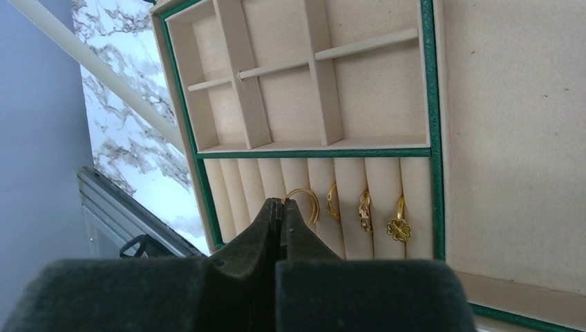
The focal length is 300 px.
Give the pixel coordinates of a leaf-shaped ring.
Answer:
(364, 211)

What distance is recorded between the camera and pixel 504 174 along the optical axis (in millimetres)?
117

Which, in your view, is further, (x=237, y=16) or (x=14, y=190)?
(x=14, y=190)

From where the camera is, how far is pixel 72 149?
18.52 inches

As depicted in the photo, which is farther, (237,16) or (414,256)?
(237,16)

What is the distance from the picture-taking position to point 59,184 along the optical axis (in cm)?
47.6

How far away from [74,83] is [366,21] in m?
0.470

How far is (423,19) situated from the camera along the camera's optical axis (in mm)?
102

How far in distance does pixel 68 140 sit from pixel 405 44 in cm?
52.1

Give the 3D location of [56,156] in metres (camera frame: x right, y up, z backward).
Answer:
(-0.366, 0.017, -0.456)

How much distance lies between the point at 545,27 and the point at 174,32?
0.587 feet

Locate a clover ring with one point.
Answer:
[398,229]

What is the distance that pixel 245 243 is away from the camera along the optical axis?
0.089 metres

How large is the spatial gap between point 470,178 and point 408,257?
43mm

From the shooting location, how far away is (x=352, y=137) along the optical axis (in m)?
0.148

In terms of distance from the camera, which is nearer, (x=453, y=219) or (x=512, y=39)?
(x=512, y=39)

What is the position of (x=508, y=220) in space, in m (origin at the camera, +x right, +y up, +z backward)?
(0.087, -0.022, -0.121)

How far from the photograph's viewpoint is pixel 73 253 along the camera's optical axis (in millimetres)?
542

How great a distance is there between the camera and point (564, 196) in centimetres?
10.8

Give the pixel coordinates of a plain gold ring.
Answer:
(309, 200)

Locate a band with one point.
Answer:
(334, 200)
